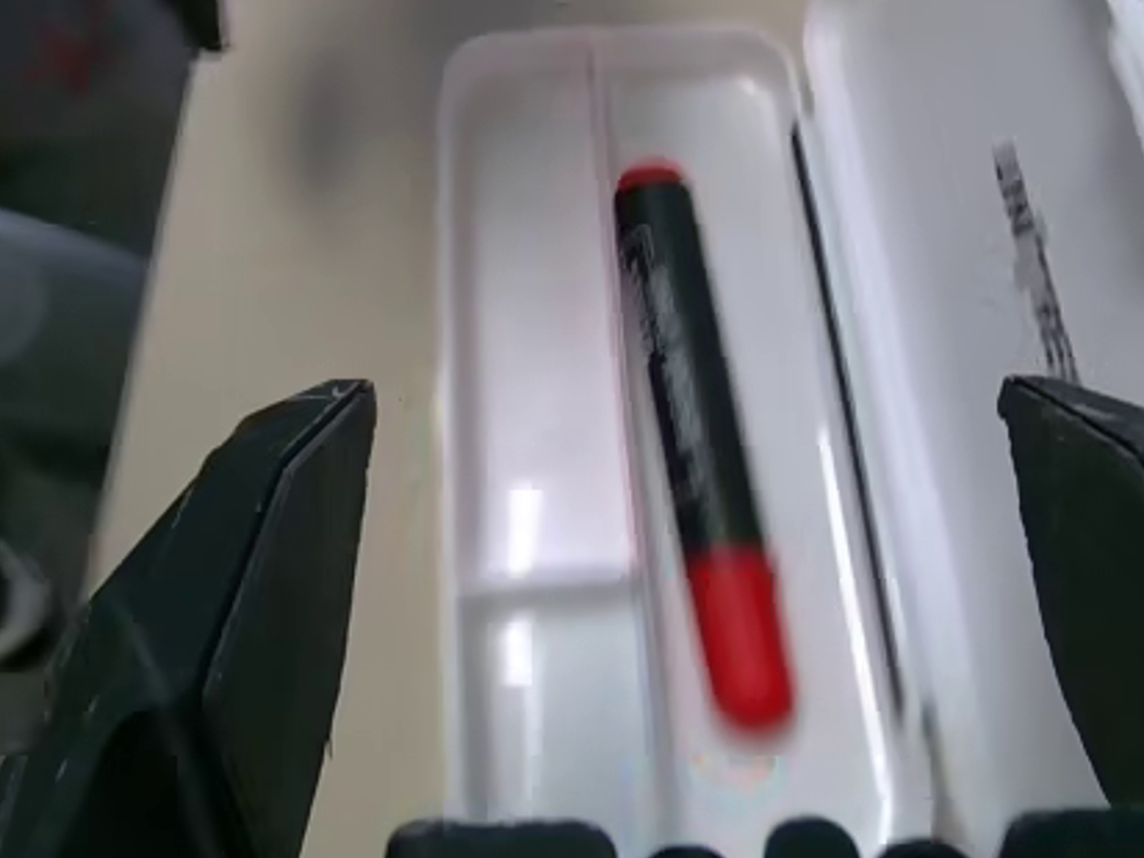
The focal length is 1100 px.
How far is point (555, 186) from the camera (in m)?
0.26
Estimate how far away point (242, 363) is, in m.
0.24
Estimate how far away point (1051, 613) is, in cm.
10.8
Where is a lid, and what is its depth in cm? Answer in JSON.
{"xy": [1023, 197], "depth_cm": 19.2}
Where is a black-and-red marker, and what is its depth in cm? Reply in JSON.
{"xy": [727, 566], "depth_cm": 20.7}
